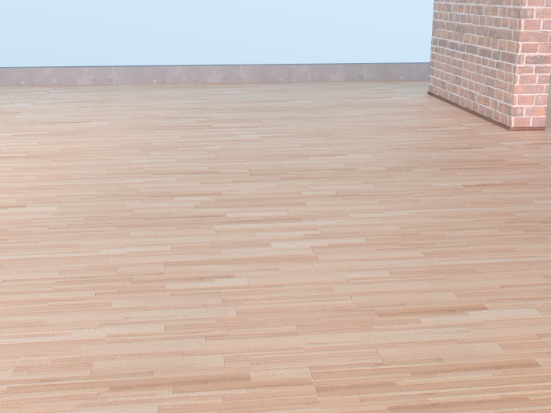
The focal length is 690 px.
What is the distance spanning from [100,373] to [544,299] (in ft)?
3.61

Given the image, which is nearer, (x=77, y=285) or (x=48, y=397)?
(x=48, y=397)

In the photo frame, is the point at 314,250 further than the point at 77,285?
Yes

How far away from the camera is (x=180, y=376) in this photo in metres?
1.41

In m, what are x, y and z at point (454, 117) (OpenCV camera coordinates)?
(1.10, -0.55, 4.23)

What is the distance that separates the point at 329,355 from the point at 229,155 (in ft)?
6.19

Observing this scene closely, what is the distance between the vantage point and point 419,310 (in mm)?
1691

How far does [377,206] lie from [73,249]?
1.07m

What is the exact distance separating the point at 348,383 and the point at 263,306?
39 centimetres

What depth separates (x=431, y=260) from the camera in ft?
6.58

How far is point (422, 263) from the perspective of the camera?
1980 mm

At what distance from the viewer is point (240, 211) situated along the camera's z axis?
244cm

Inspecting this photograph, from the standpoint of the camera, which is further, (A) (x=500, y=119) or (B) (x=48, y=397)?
(A) (x=500, y=119)

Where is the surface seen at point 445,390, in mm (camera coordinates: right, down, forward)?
(333, 361, 1356)

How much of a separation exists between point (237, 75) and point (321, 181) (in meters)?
3.15

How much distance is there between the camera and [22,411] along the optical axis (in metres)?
1.29

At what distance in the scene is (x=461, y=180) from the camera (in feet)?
9.28

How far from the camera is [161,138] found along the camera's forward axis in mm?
3628

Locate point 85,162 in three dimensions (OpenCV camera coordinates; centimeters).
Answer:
(-85, -20, 311)

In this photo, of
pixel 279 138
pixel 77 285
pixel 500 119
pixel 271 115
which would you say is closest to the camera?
pixel 77 285

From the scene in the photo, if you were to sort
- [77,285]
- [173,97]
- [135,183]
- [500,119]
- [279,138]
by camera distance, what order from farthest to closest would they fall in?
1. [173,97]
2. [500,119]
3. [279,138]
4. [135,183]
5. [77,285]

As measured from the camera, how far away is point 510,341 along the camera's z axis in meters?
1.55

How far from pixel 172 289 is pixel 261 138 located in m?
1.90
